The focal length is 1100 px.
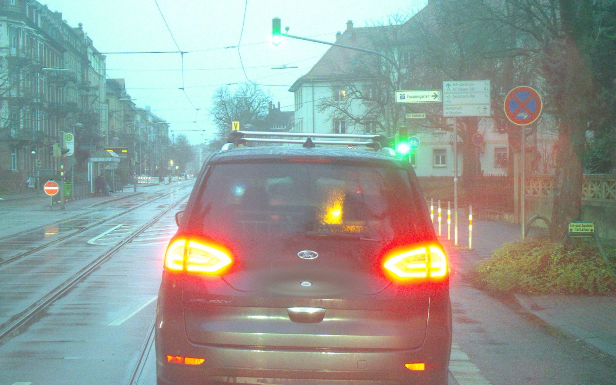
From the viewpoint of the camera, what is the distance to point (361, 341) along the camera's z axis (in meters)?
6.11

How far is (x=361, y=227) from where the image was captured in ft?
20.2

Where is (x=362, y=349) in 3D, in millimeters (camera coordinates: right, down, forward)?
(308, 879, 6052)

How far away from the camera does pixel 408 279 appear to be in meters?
6.23

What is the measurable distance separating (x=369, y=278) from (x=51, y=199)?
42.0 metres

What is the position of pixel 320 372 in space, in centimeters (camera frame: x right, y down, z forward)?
(8, 101, 608)

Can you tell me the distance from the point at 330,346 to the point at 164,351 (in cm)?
94

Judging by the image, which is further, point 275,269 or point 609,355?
point 609,355

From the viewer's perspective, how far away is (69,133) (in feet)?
154

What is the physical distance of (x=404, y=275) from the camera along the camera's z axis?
620cm

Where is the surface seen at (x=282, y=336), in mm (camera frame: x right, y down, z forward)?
(-130, 812, 6074)

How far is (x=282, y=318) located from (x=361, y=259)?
550 mm

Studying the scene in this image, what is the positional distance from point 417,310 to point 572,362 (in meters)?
3.95

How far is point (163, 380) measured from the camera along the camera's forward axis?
6142 mm

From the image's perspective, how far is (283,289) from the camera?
20.1ft

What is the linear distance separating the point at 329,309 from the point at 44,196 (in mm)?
41908

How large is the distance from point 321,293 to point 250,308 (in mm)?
407

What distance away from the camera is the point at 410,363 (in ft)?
20.2

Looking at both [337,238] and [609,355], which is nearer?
[337,238]

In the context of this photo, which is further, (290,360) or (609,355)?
(609,355)

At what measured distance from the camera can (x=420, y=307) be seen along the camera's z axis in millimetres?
6138
